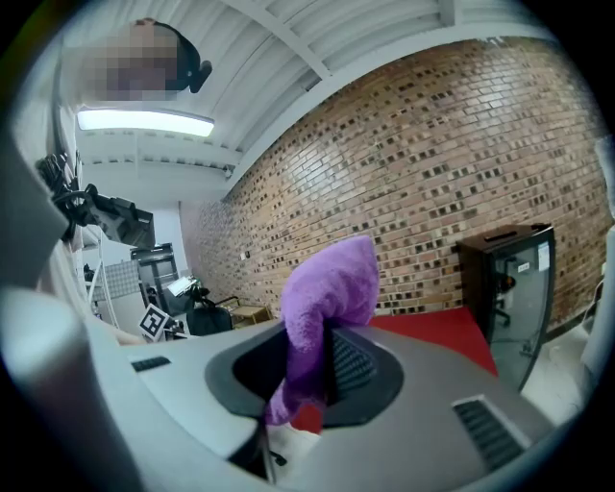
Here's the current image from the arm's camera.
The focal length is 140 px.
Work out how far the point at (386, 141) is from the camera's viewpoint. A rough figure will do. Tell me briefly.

About 785 millimeters.

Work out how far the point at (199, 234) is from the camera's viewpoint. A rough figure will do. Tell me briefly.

About 3474 millimeters.

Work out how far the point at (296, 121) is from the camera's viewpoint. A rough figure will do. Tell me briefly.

About 1182 millimeters.

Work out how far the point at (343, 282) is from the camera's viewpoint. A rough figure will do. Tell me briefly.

About 101 millimeters.

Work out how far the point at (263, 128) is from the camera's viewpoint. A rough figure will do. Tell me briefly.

About 1589 millimeters.

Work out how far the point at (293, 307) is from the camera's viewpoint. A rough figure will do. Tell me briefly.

About 94 millimeters.

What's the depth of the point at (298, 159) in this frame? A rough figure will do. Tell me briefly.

About 1233 millimeters.

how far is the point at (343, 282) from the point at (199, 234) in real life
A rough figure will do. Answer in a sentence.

I'd say 4523 millimeters.

